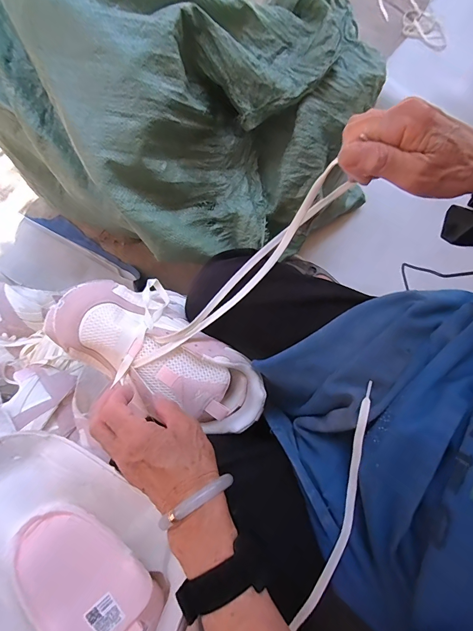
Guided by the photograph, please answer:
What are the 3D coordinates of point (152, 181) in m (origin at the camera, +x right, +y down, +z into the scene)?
(-0.116, -0.186, 0.473)

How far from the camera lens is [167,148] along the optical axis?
48.1 centimetres

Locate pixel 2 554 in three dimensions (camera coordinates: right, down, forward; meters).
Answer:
(-0.188, 0.191, 0.274)

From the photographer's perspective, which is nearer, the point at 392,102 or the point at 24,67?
the point at 24,67

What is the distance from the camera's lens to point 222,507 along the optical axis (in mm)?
261

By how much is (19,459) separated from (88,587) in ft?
0.405

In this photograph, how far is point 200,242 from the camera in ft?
1.783

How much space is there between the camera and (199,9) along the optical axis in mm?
459

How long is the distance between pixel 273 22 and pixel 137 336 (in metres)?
0.515

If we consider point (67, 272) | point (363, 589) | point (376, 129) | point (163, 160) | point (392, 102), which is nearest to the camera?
point (376, 129)

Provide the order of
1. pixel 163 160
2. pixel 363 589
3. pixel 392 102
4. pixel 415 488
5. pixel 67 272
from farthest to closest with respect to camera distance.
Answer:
pixel 392 102
pixel 67 272
pixel 163 160
pixel 363 589
pixel 415 488

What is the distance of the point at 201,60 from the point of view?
0.494 meters

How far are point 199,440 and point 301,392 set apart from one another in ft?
0.490

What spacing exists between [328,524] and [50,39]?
0.628m

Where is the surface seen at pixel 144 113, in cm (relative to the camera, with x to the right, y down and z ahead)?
(-11.5, -25.3, 42.9)

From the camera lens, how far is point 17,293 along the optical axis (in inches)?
24.65

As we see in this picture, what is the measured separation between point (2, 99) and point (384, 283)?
845 millimetres

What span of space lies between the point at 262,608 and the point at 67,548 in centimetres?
17.3

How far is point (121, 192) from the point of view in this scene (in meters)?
0.447

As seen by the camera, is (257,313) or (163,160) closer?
(257,313)

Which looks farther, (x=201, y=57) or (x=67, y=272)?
(x=67, y=272)

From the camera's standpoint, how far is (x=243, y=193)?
0.572 meters

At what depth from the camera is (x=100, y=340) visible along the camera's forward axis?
0.351m
